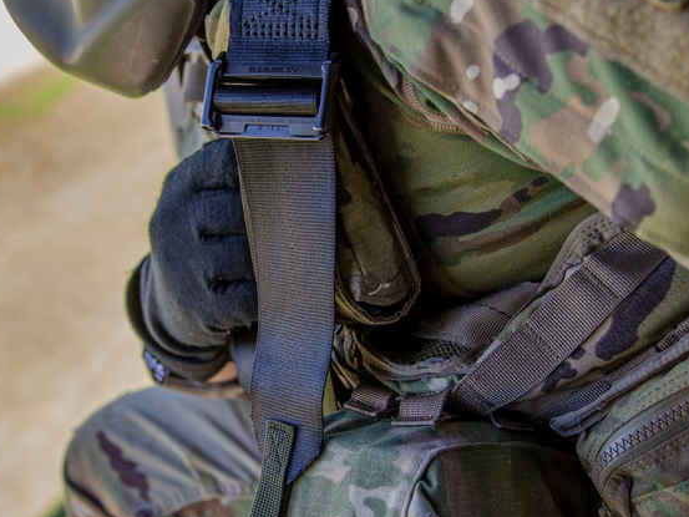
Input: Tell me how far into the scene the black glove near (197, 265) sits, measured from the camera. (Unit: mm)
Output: Looks like 958 mm.
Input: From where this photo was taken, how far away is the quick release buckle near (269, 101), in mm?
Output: 827 mm from the camera.
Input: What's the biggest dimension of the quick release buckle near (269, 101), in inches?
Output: 2.6 in or so.
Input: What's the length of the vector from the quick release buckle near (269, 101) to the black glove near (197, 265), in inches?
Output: The distance is about 6.3 in.
